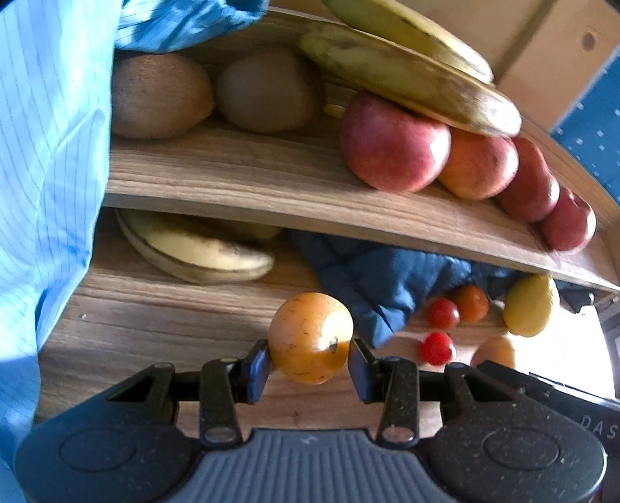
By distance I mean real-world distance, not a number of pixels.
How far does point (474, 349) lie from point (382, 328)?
0.099 meters

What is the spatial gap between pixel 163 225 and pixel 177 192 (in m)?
0.036

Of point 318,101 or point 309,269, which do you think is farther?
point 309,269

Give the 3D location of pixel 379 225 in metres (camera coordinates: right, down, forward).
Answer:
(0.037, -0.014, 0.159)

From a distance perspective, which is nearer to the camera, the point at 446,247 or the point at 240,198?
the point at 240,198

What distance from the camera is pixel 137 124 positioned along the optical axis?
0.401 feet

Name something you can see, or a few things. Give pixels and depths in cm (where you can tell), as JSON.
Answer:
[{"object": "orange round fruit", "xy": [311, 338], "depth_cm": 12.7}, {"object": "light blue sleeve", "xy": [38, 154]}]

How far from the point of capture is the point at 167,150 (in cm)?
14.2

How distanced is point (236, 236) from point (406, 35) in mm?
148

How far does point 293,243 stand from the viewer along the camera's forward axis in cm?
21.4

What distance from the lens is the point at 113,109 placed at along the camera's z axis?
111mm

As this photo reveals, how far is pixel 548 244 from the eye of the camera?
226 mm

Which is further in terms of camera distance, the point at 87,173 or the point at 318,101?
the point at 318,101

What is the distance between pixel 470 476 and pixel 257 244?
16.7 cm

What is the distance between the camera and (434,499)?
0.121 ft

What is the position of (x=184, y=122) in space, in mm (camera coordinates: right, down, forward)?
(-65, -68, 137)

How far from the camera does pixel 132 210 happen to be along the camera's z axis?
157 millimetres

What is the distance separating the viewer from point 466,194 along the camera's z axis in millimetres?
185
